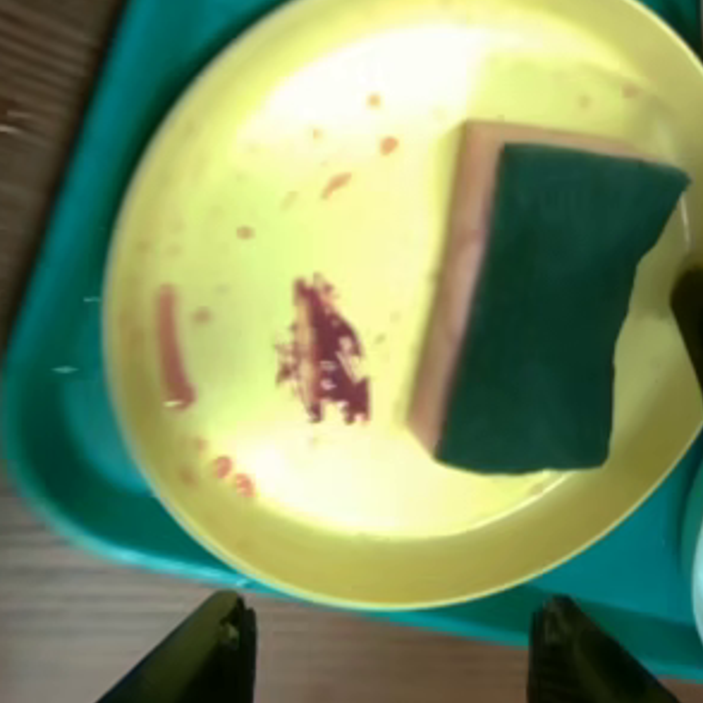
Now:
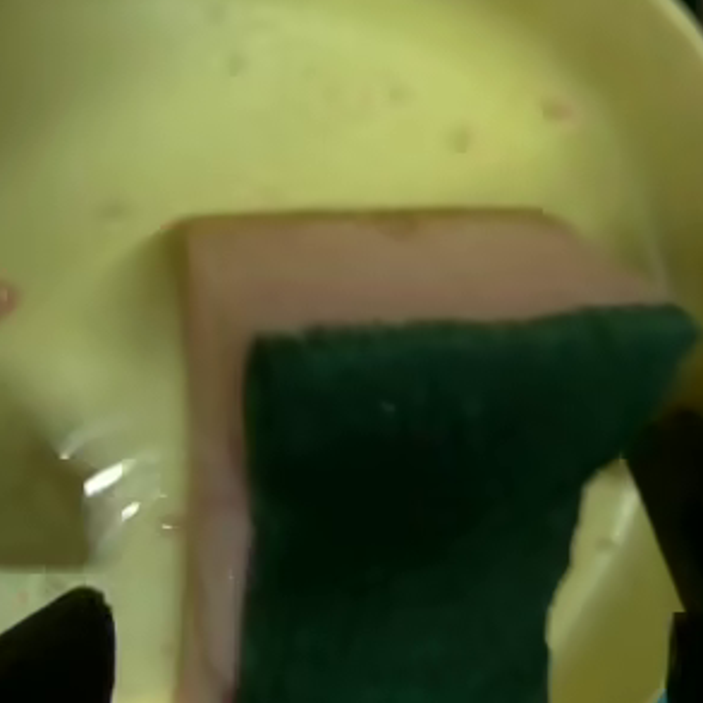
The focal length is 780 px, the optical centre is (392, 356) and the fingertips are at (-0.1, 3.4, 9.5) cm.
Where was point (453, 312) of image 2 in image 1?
[581, 148]
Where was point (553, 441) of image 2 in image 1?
[615, 213]
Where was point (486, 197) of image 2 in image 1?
[598, 131]
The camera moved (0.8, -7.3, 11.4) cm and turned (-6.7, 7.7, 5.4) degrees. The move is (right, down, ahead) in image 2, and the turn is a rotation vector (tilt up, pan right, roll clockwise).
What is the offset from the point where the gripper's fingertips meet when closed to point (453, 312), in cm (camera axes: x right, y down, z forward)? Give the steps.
Match in image 1: (581, 148)
Lens distortion: small
Corrected for the turn = (581, 148) rotated by (6.7, -7.7, -5.4) degrees = (453, 40)
Parallax in y = 40 - 312 = -272 px
Pixels from centre = 40 - 356 = -316 px
Depth = (focal length * move down - pixels from centre * move ahead) / parallax = (780 * (-7.3) - (-316) * 11.4) / (-272) = (-5694 - (-3602.4)) / (-272) = -2091.6 / (-272) = 7.7 cm
Right of the camera = (x - centre x) * depth / focal length = (453 - 392) * 7.7 / 780 = 0.6 cm
Down from the camera = (y - centre y) * depth / focal length = (312 - 356) * 7.7 / 780 = -0.4 cm
From the fingertips = (right, down, depth) - fingertips = (0.6, -0.4, 7.7) - (-0.1, 3.4, 9.5) = (0.7, -3.8, -1.8) cm
If I closed now, would that point be between the fingertips? no
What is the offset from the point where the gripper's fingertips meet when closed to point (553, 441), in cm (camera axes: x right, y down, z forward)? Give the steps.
Match in image 1: (615, 213)
Lens distortion: small
Corrected for the turn = (615, 213) rotated by (6.7, -7.7, -5.4) degrees = (492, 106)
Parallax in y = 106 - 441 = -335 px
Pixels from centre = 106 - 356 = -250 px
Depth = (focal length * move down - pixels from centre * move ahead) / parallax = (780 * (-7.3) - (-250) * 11.4) / (-335) = (-5694 - (-2850)) / (-335) = -2844 / (-335) = 8.5 cm
Right of the camera = (x - centre x) * depth / focal length = (553 - 392) * 8.5 / 780 = 1.8 cm
Down from the camera = (y - centre y) * depth / focal length = (441 - 356) * 8.5 / 780 = 0.9 cm
From the fingertips = (right, down, depth) - fingertips = (1.8, 0.9, 8.5) - (-0.1, 3.4, 9.5) = (1.9, -2.5, -1.0) cm
If I closed now, would that point be between the fingertips? no
